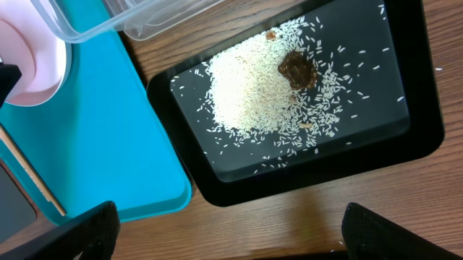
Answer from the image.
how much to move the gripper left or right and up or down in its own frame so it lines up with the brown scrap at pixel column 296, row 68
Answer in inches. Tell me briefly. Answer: Go 2.7 inches to the right and 1.1 inches up.
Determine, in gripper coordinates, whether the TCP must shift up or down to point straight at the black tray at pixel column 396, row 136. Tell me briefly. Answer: Move down.
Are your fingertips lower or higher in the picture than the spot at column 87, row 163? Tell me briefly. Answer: In the picture, the fingertips appear lower than the spot at column 87, row 163.
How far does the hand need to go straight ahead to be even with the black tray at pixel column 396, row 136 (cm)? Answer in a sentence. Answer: Counting only the direction the gripper points, the black tray at pixel column 396, row 136 is ahead of the jaw tips by 17.2 centimetres.
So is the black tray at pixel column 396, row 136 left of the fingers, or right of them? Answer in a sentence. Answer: Relative to the end effector, the black tray at pixel column 396, row 136 falls on the right.
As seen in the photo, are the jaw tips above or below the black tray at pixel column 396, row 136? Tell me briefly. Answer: The jaw tips appear below the black tray at pixel column 396, row 136 in the photo.
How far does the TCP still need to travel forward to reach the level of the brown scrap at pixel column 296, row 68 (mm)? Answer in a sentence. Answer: Measured along the approach axis, the fingertips are short of the brown scrap at pixel column 296, row 68 by 171 millimetres.
